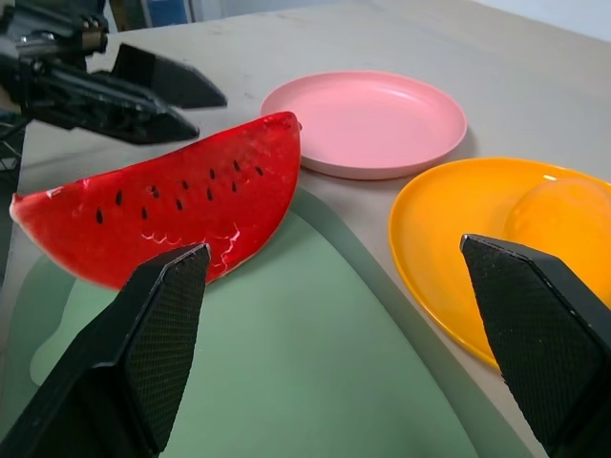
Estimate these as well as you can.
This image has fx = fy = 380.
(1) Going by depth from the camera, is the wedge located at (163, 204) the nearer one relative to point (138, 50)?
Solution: Yes
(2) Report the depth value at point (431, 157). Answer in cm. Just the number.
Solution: 29.7
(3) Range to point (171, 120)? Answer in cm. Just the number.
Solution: 19.4
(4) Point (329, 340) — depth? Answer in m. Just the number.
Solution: 0.199
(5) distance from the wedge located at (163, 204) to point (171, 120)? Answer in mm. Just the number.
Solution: 45
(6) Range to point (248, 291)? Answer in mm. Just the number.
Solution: 223
